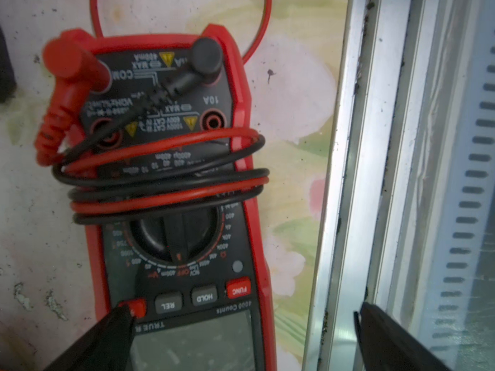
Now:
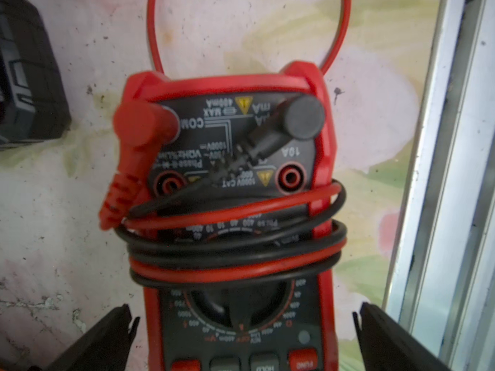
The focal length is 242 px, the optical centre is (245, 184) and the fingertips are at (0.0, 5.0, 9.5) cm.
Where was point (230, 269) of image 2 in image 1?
[162, 195]
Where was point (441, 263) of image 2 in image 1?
[361, 222]
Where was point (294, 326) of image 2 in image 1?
[228, 257]
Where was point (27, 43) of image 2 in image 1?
out of view
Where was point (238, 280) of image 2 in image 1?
[170, 205]
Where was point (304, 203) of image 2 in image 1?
[225, 141]
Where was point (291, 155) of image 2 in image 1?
[212, 102]
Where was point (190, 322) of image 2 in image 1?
[133, 260]
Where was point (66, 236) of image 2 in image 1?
[8, 206]
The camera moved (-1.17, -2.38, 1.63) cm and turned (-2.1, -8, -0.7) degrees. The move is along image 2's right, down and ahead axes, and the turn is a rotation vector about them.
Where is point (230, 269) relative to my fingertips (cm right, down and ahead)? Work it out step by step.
Match in image 1: (162, 195)
Lens distortion: small
Corrected for the turn = (162, 195) rotated by (2.1, 8, 0.7) degrees = (198, 185)
Parallax in y = 185 − 269 = -84 px
Pixels from centre = 185 − 184 = 1 px
Depth = (focal length × move down − pixels from centre × move ahead) / parallax = (242 × (-2.38) − 1 × 1.63) / (-84) = (-575.96 − 1.63) / (-84) = -577.59 / (-84) = 6.9 cm
Right of the camera = (x − centre x) × depth / focal length = (230 − 245) × 6.9 / 242 = -0.4 cm
Down from the camera = (y − centre y) × depth / focal length = (269 − 184) × 6.9 / 242 = 2.4 cm
From the fingertips = (right, down, depth) − fingertips = (-0.4, 2.4, 6.9) − (0.0, 5.0, 9.5) = (-0.4, -2.6, -2.6) cm
Between the fingers? no
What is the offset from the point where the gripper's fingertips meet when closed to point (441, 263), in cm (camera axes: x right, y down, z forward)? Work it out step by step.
Match in image 1: (361, 222)
Lens distortion: small
Corrected for the turn = (361, 222) rotated by (2.1, 8, 0.7) degrees = (405, 217)
Parallax in y = 217 − 263 = -46 px
Pixels from centre = 217 − 184 = 33 px
Depth = (focal length × move down − pixels from centre × move ahead) / parallax = (242 × (-2.38) − 33 × 1.63) / (-46) = (-575.96 − 53.79) / (-46) = -629.75 / (-46) = 13.7 cm
Right of the camera ≈ 11.1 cm
Down from the camera ≈ 4.2 cm
From the fingertips = (right, down, depth) − fingertips = (11.1, 4.2, 13.7) − (0.0, 5.0, 9.5) = (11.1, -0.8, 4.2) cm
Between the fingers? no
